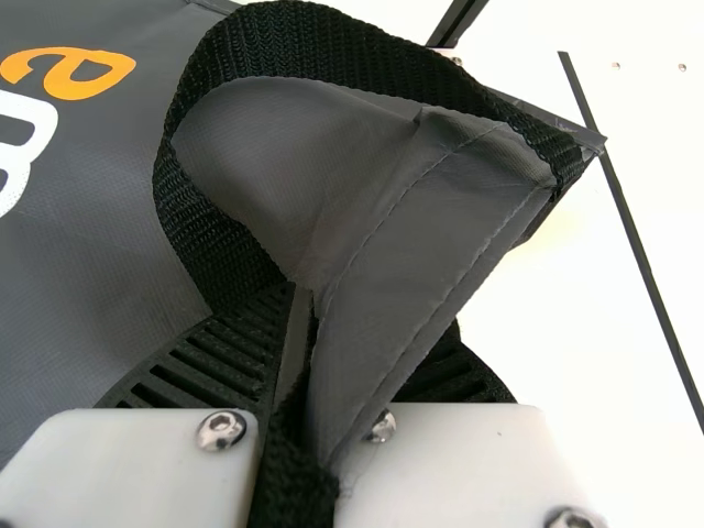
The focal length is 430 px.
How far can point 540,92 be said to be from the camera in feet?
1.618

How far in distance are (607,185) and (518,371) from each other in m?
0.249

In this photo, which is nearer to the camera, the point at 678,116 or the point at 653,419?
the point at 653,419

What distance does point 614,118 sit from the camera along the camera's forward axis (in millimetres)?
516

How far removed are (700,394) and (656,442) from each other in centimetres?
7.4

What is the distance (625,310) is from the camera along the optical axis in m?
0.433

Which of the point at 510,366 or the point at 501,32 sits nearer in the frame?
the point at 510,366

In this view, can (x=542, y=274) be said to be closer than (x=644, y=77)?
Yes

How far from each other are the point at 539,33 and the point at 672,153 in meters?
0.222

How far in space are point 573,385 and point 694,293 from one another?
0.201 meters

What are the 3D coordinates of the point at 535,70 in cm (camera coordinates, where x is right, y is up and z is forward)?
(21.6, 22.0, 50.2)

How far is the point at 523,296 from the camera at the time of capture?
0.407m

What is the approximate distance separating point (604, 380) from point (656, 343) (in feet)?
0.263

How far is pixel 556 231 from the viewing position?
0.440 metres

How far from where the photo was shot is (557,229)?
0.441m

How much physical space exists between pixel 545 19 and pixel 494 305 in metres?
0.388

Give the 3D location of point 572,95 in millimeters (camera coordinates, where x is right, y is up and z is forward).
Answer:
(263, 194, 508)

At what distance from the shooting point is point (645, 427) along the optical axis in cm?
40.1

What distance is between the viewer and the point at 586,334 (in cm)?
41.3

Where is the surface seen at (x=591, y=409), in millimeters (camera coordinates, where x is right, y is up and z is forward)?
(220, -140, 391)

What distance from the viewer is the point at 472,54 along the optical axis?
47.9cm
